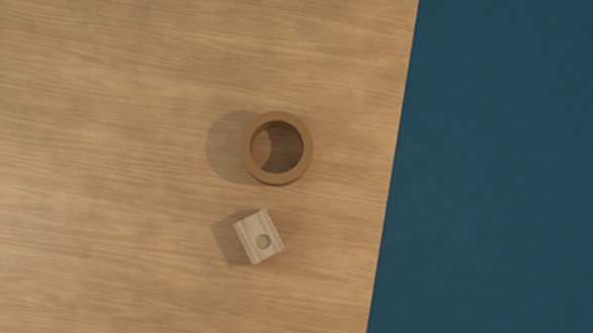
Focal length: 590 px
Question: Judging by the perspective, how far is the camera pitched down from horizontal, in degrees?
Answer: 82 deg

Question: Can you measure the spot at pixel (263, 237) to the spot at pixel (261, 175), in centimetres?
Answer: 8.8 cm

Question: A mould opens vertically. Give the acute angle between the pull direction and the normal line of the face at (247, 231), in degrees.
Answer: 0 deg

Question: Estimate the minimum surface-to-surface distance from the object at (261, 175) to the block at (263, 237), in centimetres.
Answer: 3.5 cm

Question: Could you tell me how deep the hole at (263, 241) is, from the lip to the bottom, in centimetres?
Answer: 0.6 cm

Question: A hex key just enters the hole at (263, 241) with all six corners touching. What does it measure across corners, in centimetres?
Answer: 2.1 cm

